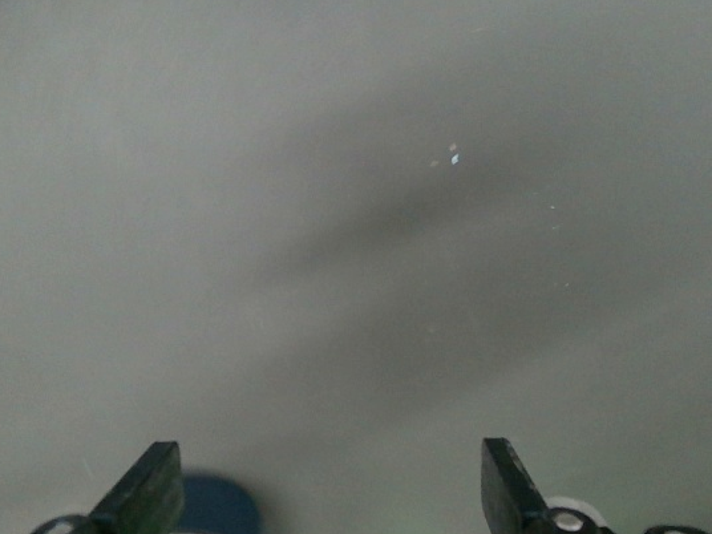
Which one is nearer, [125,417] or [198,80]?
[198,80]

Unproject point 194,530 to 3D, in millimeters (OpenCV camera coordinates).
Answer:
(-141, 231, 445)

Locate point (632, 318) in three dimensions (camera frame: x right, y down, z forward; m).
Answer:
(0.301, 0.056, 0.549)

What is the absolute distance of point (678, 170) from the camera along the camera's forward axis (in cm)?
49.3

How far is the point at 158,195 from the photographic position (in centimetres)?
41.0

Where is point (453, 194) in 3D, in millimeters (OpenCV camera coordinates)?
(87, -64, 458)

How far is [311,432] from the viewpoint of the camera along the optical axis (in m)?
0.521

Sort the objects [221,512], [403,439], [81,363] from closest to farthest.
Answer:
[81,363] < [221,512] < [403,439]

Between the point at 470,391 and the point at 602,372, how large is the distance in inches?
6.22

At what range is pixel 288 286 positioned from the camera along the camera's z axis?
459 mm

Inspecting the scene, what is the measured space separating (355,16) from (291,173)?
12.8cm

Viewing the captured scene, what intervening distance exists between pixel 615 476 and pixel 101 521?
0.683m

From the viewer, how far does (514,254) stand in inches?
19.36

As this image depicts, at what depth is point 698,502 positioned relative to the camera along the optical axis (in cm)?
68.9

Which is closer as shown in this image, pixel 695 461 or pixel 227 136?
pixel 227 136

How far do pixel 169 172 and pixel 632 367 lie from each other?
0.527m

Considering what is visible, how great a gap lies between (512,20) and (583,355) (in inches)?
13.75

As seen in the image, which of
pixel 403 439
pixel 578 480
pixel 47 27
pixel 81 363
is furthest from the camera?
pixel 578 480

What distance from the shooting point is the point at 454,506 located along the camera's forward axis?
60.1 centimetres

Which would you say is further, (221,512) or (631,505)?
(631,505)

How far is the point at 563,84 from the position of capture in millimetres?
441

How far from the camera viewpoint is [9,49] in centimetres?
35.8

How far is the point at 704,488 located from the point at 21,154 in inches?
34.27
